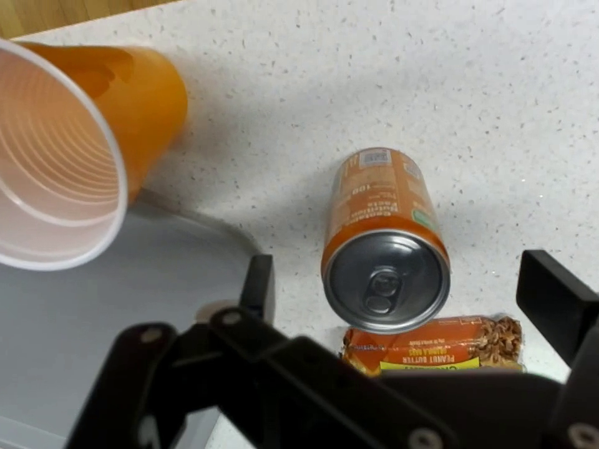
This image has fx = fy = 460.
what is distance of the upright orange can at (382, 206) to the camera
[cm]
approximately 20 centimeters

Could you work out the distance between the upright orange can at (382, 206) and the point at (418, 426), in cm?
approximately 13 centimeters

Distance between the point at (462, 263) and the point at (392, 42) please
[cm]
approximately 15 centimeters

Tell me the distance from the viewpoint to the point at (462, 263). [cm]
approximately 30 centimeters

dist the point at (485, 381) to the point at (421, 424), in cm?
approximately 3 centimeters

